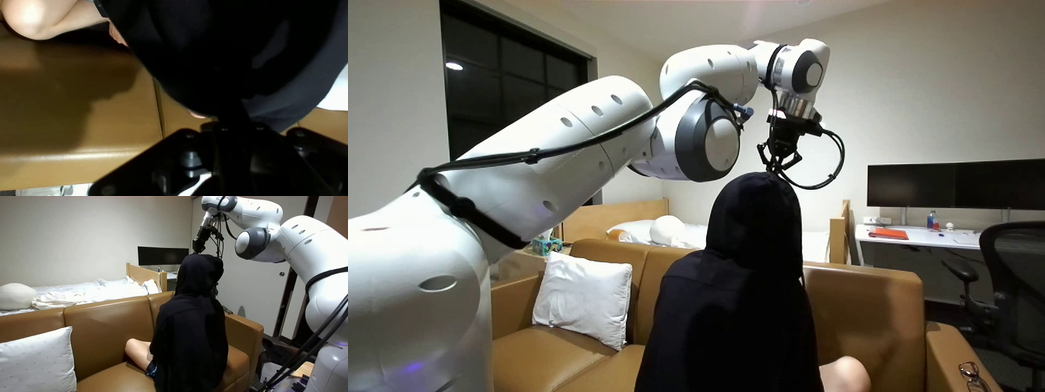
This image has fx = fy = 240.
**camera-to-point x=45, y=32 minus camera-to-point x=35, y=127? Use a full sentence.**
The front-to-back separation from point x=35, y=127 back to point x=45, y=32 is 10.6 cm.

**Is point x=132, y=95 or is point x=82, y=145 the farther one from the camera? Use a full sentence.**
Between point x=132, y=95 and point x=82, y=145, the more distant from the lens is point x=132, y=95.

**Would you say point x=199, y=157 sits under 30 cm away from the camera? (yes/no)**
yes

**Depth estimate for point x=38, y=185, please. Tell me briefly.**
The image puts point x=38, y=185 at a depth of 60.4 cm.

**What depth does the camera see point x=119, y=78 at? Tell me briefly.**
Looking through the camera, point x=119, y=78 is about 73.8 cm away.

